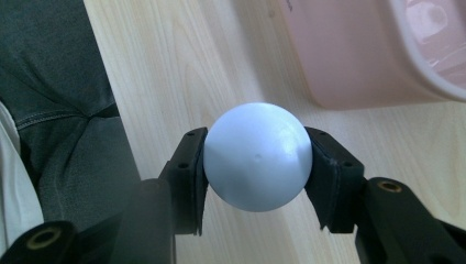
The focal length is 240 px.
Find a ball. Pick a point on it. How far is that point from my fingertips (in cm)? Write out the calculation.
Where the fingertips would meet: pixel (251, 145), depth: about 11.2 cm
Ball: pixel (257, 146), depth: about 8.4 cm
Forward = object depth - fingertip depth = 8.4 - 11.2 = -2.8 cm
Right of the fingertips: about 0.0 cm
Down from the fingertips: about -0.1 cm
Distance = sqrt(forward^2 + right^2 + down^2) = sqrt((-2.8)^2 + 0.0^2 + (-0.1)^2) = 2.8 cm
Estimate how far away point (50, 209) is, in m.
0.281
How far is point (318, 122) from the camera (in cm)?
20.0
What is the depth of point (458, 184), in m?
0.194
